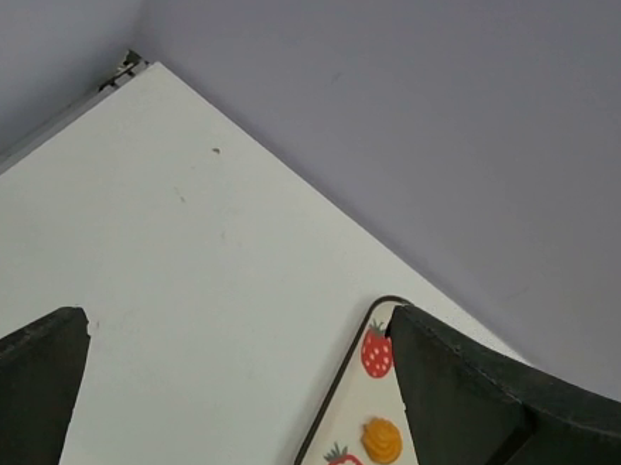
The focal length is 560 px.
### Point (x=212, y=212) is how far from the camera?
Roughly 54.8 centimetres from the viewpoint.

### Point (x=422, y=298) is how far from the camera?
Roughly 63.5 centimetres from the viewpoint.

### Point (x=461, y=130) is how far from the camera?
Roughly 53.2 centimetres from the viewpoint.

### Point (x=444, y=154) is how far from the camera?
Roughly 55.4 centimetres from the viewpoint.

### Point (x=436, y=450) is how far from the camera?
Roughly 11.6 centimetres from the viewpoint.

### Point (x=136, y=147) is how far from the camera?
Roughly 54.2 centimetres from the viewpoint.

